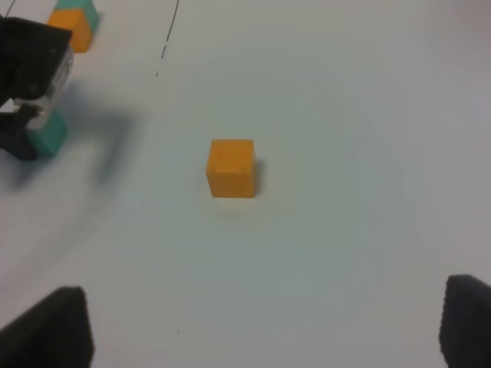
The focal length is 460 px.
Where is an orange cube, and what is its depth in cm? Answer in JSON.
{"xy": [231, 168], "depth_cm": 41.0}
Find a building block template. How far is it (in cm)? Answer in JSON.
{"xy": [75, 18], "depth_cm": 58.3}
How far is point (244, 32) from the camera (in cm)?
61.0
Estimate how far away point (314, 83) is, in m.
0.533
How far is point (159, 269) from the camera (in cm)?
39.8
